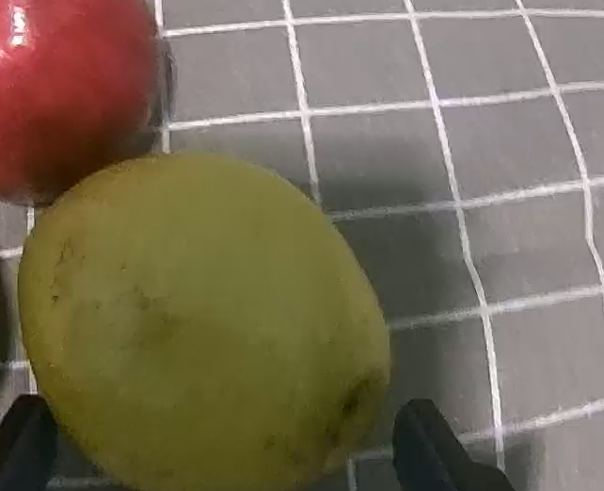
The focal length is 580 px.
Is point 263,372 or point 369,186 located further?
point 369,186

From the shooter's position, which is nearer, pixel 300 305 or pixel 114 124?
pixel 300 305

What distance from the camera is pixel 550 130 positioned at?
16.4cm

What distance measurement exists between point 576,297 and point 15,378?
0.156 m

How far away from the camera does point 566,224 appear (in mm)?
157

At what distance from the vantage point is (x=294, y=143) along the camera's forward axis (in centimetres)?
16.3

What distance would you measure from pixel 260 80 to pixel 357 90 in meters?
0.029

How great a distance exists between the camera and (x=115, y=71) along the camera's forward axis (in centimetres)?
11.8

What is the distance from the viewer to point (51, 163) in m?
0.122

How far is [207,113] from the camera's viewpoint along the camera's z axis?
0.163 m

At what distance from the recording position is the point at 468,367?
14.5cm

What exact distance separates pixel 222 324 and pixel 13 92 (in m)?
0.068

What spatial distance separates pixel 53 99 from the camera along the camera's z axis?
4.36 inches

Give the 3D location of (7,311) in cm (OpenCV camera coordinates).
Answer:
(-7.9, 1.8, 14.3)

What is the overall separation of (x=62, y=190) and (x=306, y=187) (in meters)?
0.065

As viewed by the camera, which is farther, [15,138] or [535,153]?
[535,153]

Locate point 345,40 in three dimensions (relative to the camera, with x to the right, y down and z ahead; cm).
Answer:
(1.5, -6.3, 17.2)
